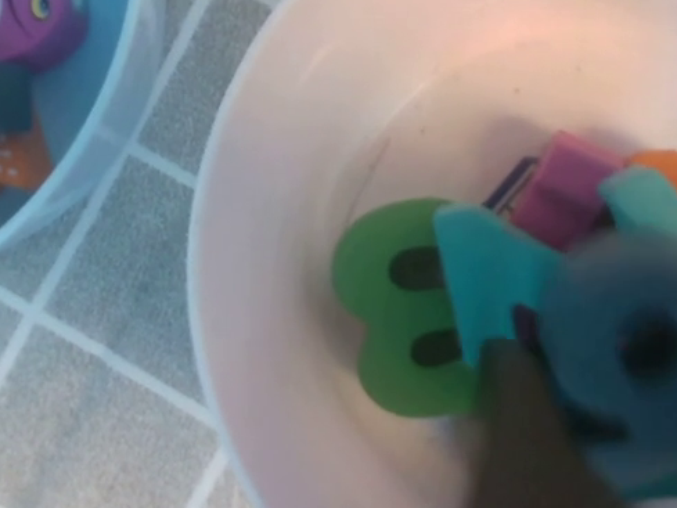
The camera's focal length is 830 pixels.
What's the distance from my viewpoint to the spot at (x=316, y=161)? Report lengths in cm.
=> 14.7 centimetres
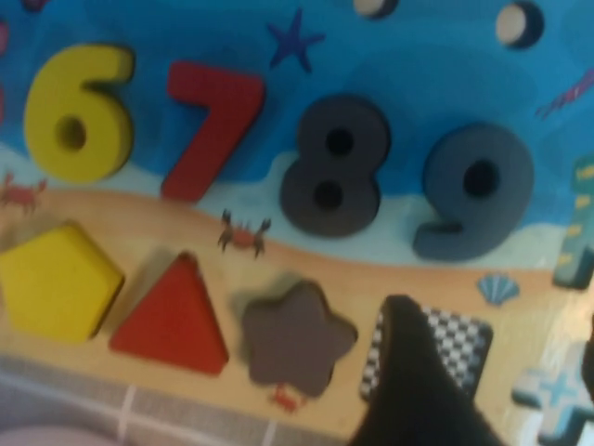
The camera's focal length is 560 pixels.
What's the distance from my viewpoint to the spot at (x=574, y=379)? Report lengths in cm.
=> 17.0 centimetres
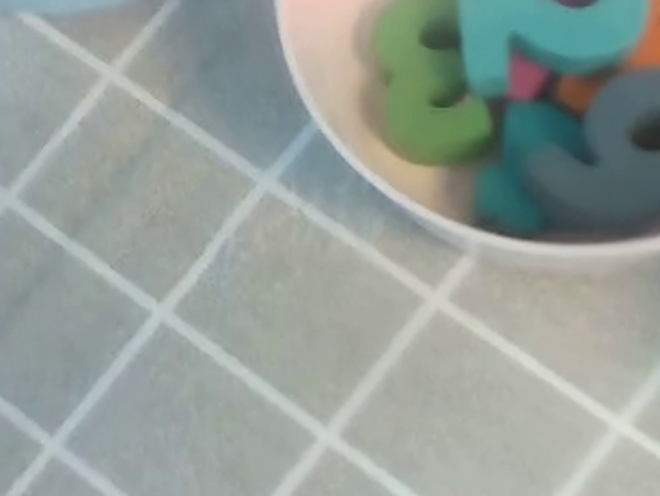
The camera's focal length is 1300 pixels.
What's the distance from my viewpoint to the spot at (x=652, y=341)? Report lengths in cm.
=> 27.8 centimetres
